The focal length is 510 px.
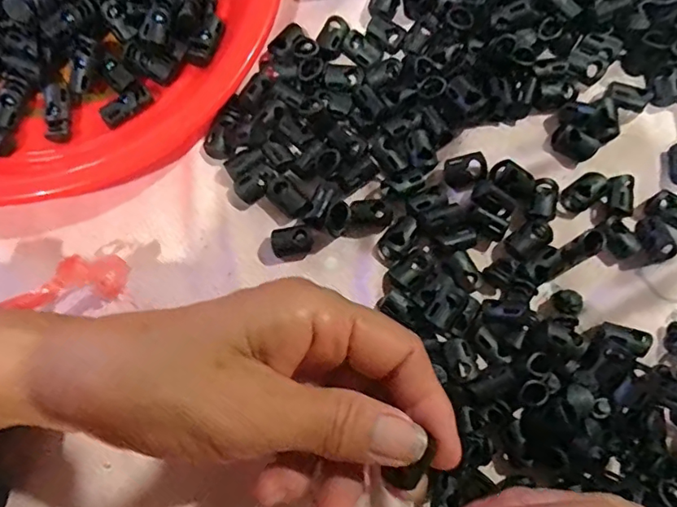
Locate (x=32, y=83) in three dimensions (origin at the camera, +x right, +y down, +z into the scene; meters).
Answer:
(-0.157, -0.086, 0.252)

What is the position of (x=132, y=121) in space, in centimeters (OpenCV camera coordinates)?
(-10.6, -6.6, 25.5)

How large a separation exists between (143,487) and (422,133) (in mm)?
210

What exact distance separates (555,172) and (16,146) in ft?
0.891

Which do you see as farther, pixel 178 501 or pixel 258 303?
pixel 178 501

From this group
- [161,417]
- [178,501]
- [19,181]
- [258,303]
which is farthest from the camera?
[19,181]

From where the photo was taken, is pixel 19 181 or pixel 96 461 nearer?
pixel 96 461

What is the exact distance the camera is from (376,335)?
0.591 feet

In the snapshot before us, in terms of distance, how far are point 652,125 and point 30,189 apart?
31.6cm

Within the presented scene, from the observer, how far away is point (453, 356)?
229 mm

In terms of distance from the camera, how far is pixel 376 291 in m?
0.241

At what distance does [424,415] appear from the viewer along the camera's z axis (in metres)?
0.180

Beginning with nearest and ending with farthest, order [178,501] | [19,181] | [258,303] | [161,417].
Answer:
[161,417] < [258,303] < [178,501] < [19,181]

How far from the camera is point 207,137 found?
0.253 metres

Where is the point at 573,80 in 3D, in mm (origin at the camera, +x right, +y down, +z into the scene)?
(118, -87, 272)

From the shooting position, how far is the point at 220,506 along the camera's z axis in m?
0.210

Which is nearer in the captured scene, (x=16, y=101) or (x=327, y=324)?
(x=327, y=324)

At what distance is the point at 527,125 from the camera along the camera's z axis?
27.1 cm

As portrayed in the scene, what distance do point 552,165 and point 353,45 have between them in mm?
118

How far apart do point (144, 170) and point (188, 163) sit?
23mm

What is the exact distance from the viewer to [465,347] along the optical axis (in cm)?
22.9

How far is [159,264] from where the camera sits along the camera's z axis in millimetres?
240

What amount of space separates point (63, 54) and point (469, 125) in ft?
0.687
